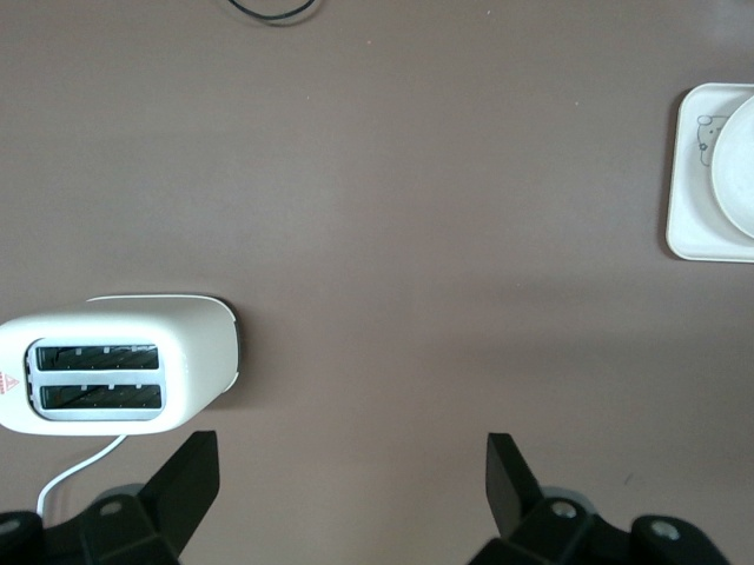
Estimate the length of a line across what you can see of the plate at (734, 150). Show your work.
True span ≈ 13.9 cm
Opposite edges: (732, 113), (732, 224)
Span in pixels = 224 - 113 = 111 px
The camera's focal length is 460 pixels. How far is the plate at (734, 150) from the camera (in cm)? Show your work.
Depth = focal length * true span / span in pixels = 460 * 13.9 / 111 = 57.6 cm
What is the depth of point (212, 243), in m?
0.61
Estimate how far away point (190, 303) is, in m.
0.58
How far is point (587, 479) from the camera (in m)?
0.63
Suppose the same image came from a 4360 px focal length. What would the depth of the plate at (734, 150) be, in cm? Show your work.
Depth = focal length * true span / span in pixels = 4360 * 13.9 / 111 = 546.0 cm
